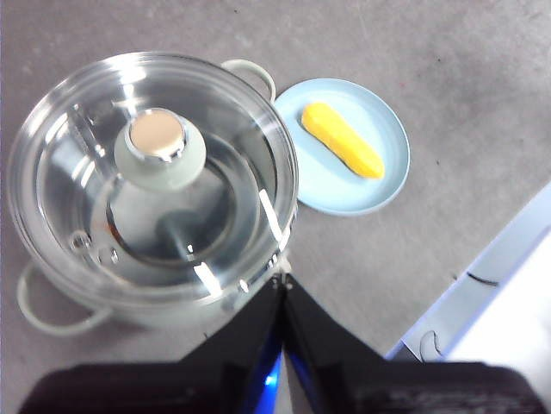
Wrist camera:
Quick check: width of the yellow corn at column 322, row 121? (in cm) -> 3.8 centimetres
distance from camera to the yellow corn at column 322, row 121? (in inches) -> 20.1 inches
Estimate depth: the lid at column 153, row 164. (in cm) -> 29.8 centimetres
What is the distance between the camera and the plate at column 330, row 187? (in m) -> 0.516 metres
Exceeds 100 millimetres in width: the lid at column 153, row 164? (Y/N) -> Y
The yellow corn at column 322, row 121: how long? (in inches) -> 5.3 inches
